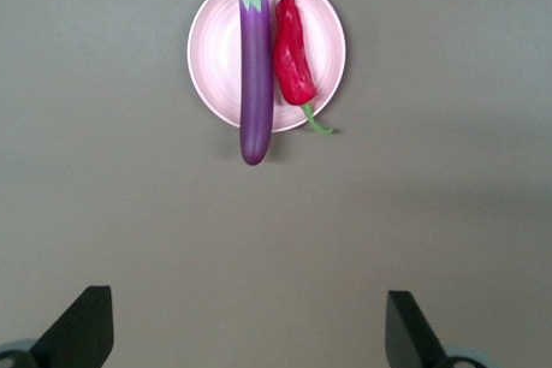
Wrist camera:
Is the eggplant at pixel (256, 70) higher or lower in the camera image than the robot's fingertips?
higher
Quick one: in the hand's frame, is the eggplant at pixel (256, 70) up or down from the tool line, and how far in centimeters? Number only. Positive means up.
11
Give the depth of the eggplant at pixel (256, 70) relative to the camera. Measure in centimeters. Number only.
55
